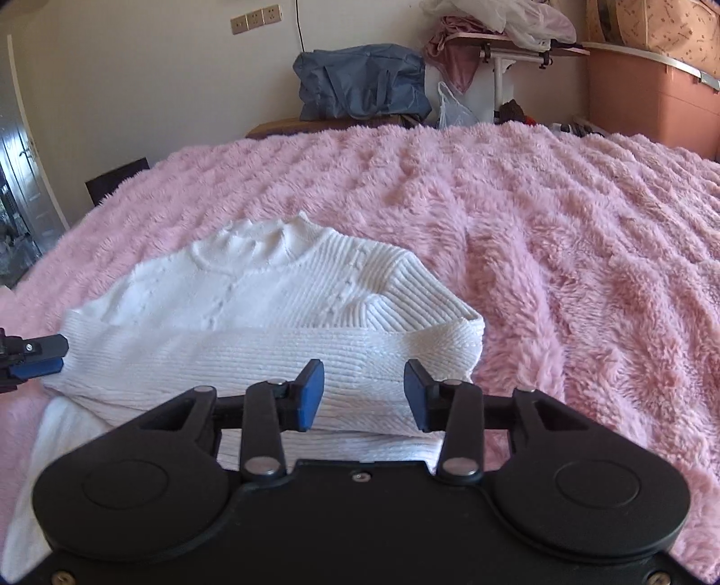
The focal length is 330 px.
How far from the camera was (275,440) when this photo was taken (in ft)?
0.211

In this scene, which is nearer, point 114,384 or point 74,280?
point 114,384

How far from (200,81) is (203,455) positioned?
6.323 feet

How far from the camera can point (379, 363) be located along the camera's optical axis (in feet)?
0.672

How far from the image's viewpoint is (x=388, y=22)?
111.3 centimetres

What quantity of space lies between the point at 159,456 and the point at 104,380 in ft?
0.837

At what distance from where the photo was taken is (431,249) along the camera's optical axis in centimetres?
29.2

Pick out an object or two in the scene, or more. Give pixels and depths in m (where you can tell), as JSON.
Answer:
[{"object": "pink blanket", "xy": [562, 225], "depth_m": 0.293}, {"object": "white plastic bag", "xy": [454, 108], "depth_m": 1.191}, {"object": "pink storage box", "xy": [652, 103]}, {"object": "blue bag", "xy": [360, 81], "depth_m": 1.135}]

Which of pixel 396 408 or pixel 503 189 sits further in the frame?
pixel 503 189

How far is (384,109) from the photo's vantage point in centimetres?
116.9

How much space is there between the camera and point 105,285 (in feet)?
1.106

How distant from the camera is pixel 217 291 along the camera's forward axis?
0.947ft

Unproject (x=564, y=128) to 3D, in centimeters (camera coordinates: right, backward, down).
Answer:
(69.7, -89.9, -56.3)

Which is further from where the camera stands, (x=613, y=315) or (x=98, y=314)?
(x=98, y=314)

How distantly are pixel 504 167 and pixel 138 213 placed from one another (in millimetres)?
597

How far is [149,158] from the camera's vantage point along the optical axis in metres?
1.640

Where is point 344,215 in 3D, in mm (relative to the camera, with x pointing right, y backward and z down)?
(-19, -338, -78)

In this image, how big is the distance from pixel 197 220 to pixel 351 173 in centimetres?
23.7
